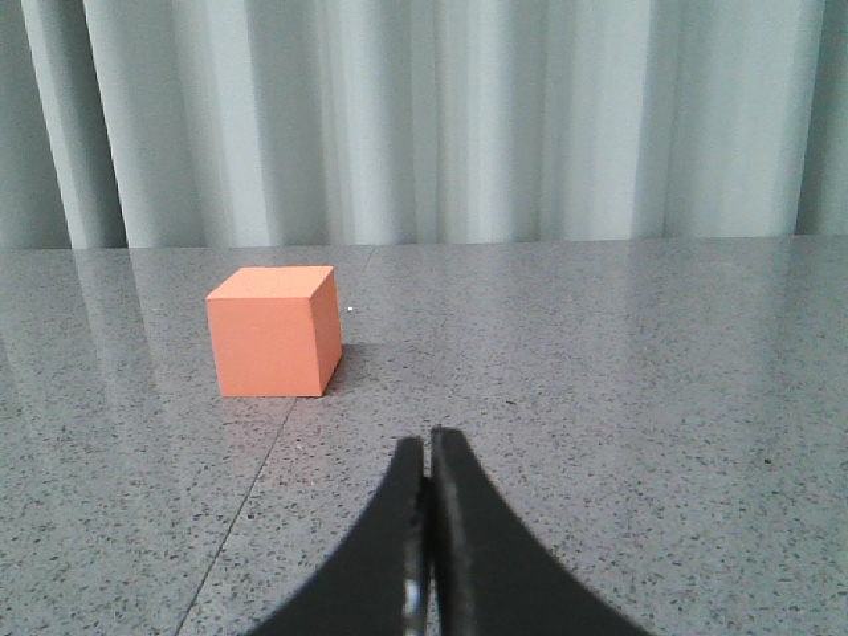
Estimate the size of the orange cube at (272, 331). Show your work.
Actual size: about 8.2 cm
Opposite edges: (211, 333), (341, 330)
Apparent size = sqrt((341 - 211)^2 + (333 - 330)^2) = 130 px
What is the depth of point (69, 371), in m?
0.424
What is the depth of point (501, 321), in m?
0.483
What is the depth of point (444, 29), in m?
0.649
